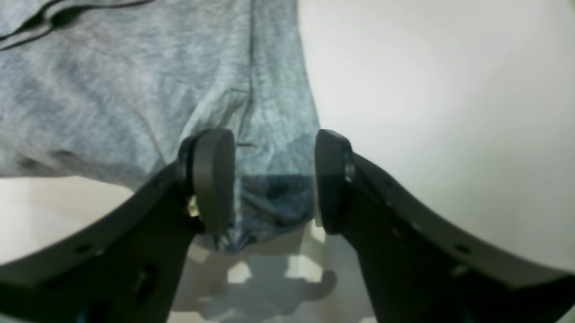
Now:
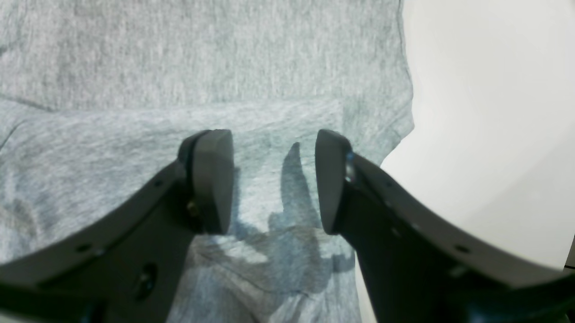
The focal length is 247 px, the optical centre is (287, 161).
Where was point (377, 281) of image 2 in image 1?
on the gripper
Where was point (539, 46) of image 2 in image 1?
out of view
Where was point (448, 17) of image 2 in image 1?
out of view
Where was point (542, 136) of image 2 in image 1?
out of view
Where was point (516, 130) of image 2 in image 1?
out of view
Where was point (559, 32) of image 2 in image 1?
out of view
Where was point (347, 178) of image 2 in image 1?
on the gripper
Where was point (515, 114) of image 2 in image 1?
out of view
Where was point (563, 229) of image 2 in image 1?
out of view
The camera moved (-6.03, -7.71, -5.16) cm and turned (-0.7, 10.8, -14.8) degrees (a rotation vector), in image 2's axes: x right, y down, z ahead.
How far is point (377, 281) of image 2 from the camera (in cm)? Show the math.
Match in image 1: it moves with the camera, so can't triangulate
Depth by eye ≈ 7.1 cm
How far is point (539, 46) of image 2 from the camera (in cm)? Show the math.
Match in image 1: out of view, so can't triangulate
Depth by eye ≈ 12.6 cm
